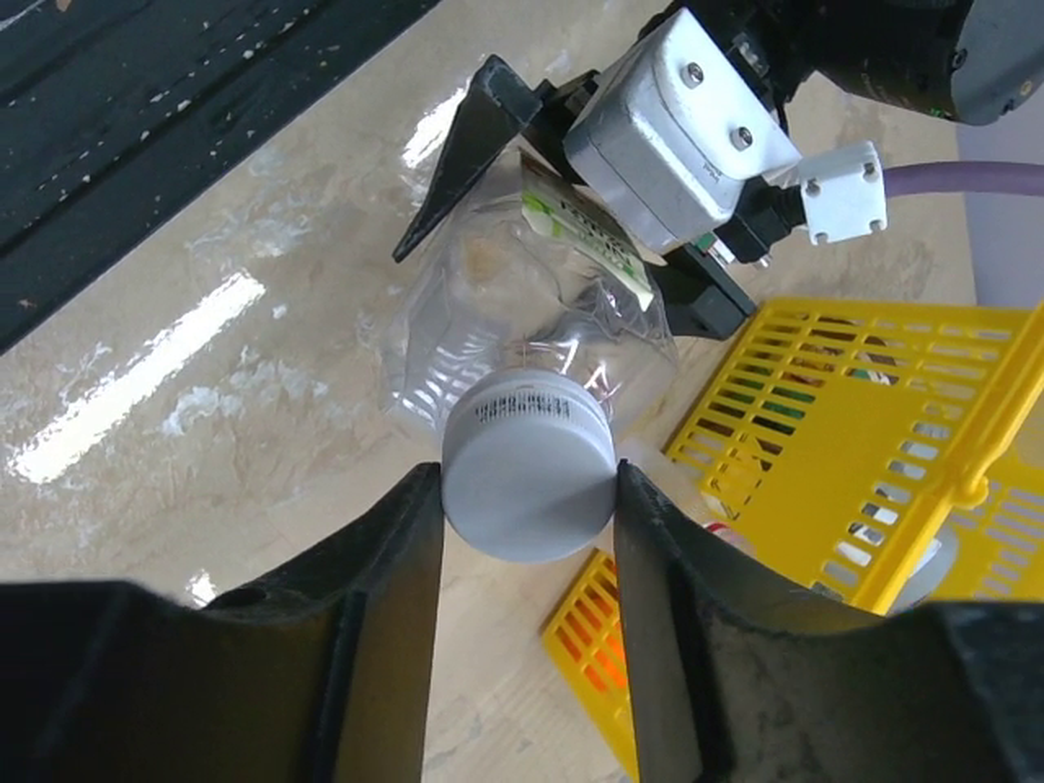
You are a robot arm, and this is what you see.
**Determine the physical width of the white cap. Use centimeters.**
approx. 3.7 cm

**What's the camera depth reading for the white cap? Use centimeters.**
approx. 13.2 cm

